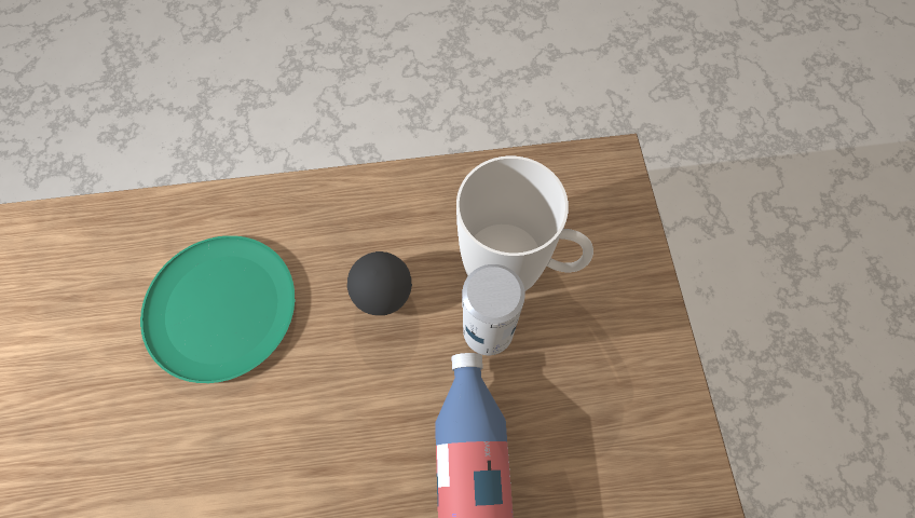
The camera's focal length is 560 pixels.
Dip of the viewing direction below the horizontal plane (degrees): 68
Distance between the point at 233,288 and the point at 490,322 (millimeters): 312
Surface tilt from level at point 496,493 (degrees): 36
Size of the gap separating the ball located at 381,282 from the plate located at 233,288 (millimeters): 63
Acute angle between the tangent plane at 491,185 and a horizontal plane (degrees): 89
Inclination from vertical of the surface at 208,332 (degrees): 90
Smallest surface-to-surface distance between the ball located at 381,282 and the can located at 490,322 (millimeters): 61
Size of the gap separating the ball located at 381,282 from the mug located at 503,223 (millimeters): 56
